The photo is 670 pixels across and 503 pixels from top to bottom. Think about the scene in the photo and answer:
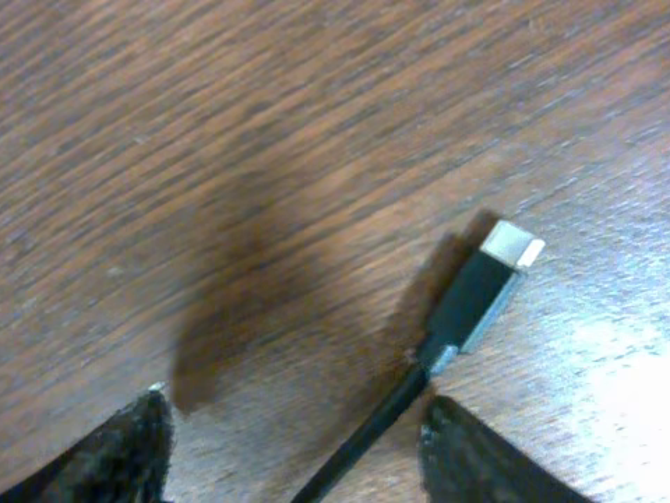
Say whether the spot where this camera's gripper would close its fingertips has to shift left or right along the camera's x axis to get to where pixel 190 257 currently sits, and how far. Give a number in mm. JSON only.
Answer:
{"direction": "left", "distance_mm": 24}

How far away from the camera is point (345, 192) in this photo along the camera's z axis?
9.3cm

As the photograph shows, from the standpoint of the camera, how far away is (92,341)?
101 mm

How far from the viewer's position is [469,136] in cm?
9.1

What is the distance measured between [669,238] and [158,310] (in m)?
0.107

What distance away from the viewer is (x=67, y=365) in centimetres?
10.2

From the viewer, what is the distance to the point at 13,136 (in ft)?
0.300

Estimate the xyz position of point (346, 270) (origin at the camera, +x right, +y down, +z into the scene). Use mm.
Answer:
(2, 4, 97)

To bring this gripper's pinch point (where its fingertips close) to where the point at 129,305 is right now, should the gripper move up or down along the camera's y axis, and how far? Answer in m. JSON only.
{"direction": "up", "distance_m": 0.023}

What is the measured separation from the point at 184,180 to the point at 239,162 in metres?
0.012

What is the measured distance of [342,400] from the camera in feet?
0.337

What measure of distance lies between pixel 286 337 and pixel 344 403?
2.0 cm

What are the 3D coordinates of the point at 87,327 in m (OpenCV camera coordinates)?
(-0.057, 0.018, 0.100)

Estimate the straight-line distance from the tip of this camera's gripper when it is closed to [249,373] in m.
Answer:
0.016

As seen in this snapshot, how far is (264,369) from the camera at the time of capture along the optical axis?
0.102 meters

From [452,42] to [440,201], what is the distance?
30mm

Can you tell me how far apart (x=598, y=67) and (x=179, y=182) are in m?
0.085

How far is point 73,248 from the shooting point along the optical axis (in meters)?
0.096

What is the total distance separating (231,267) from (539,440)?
7.8 cm

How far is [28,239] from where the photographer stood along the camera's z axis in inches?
3.78

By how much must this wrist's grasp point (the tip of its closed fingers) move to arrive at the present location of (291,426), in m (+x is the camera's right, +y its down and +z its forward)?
(-0.003, 0.006, 0.010)

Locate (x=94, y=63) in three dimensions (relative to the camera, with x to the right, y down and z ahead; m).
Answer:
(-0.049, -0.038, 0.088)
